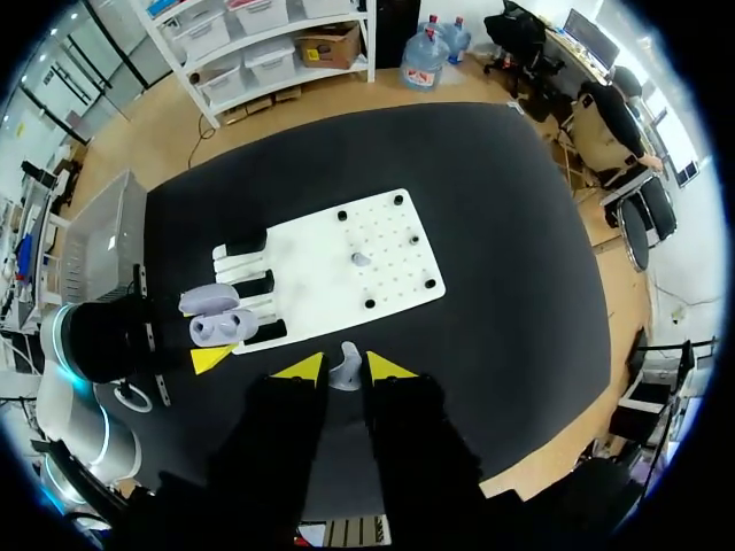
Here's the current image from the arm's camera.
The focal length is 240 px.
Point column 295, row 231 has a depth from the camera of 32.0 cm.
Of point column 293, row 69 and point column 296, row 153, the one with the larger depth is point column 293, row 69.
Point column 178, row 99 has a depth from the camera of 144.4 cm.
